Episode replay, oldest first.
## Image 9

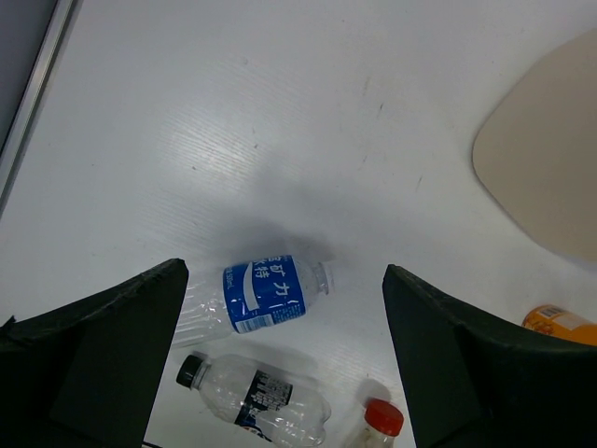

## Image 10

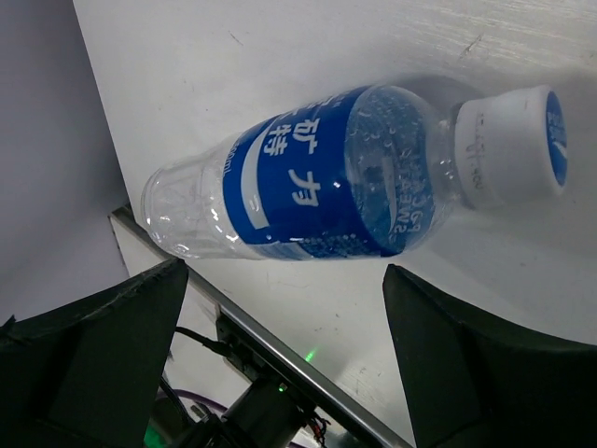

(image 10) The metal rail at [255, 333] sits twenty-three centimetres from the gripper's fingertips.
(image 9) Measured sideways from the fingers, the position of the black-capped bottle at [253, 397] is four centimetres left.
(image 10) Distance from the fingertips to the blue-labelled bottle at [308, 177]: five centimetres.
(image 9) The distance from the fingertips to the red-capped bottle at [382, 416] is thirty-one centimetres.
